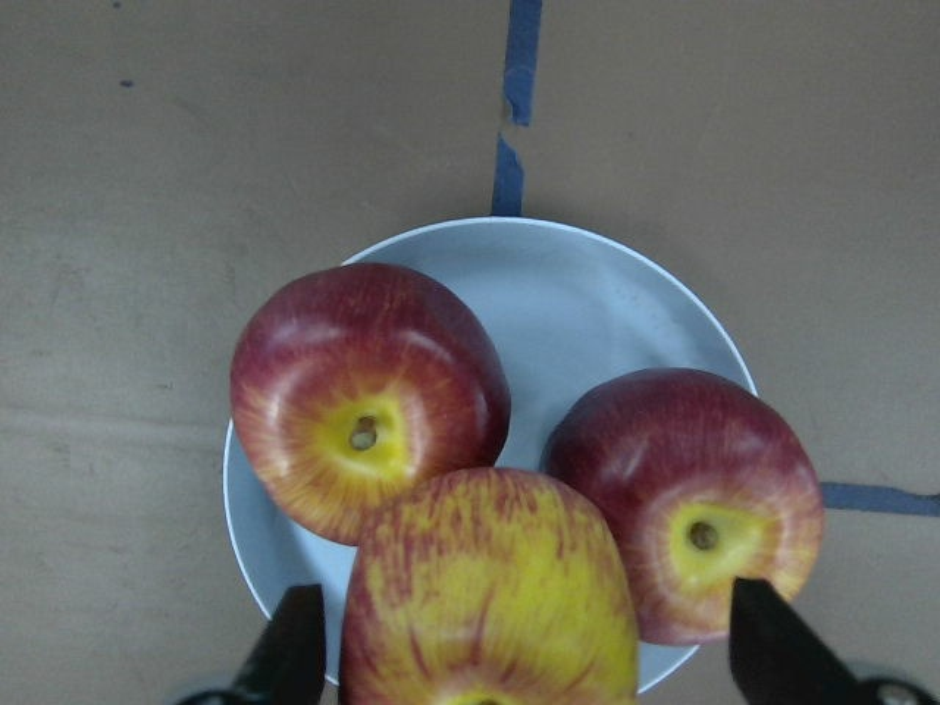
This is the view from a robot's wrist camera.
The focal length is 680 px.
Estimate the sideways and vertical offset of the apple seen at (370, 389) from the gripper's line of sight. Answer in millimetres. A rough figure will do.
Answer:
37 millimetres to the left; 48 millimetres up
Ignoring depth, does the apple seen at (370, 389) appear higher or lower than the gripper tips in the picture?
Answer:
higher
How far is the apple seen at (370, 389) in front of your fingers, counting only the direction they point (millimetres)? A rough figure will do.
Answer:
approximately 13 millimetres
